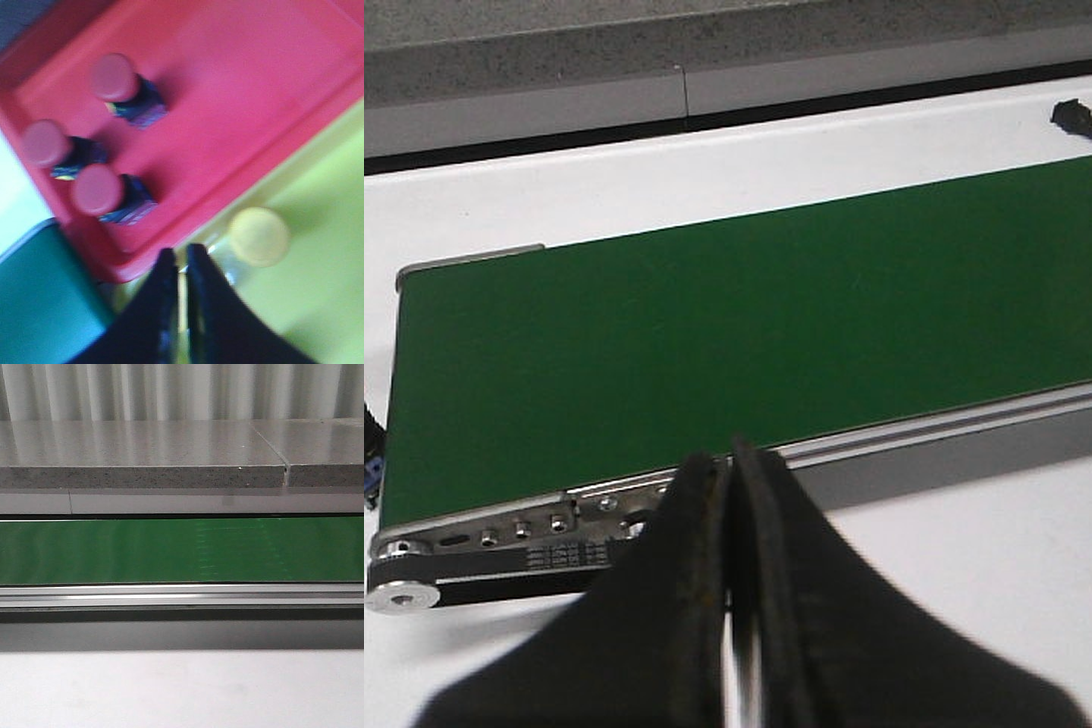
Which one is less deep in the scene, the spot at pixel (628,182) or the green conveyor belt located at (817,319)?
the green conveyor belt located at (817,319)
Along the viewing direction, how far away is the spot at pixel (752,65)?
0.547 meters
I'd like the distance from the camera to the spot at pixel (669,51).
0.521 meters
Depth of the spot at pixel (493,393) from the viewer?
0.346 meters
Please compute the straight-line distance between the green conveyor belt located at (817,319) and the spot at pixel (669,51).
0.268 meters
